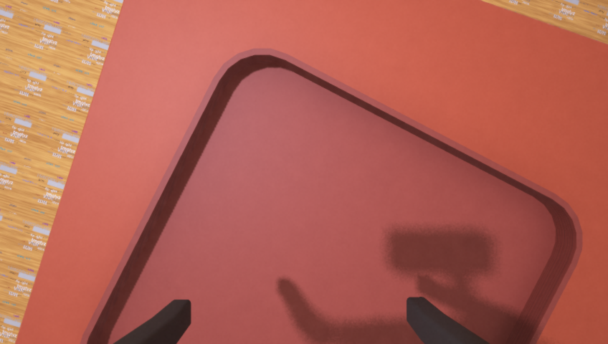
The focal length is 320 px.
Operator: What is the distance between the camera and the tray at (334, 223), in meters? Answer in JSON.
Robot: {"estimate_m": 0.249}
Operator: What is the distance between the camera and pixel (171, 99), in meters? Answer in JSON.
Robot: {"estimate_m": 0.248}
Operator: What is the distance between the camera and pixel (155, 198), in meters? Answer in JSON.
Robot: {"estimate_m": 0.227}
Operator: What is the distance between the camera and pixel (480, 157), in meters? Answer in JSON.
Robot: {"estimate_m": 0.232}
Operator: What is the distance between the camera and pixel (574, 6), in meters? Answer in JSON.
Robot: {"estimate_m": 1.131}
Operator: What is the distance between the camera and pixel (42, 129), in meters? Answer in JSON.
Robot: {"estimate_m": 1.096}
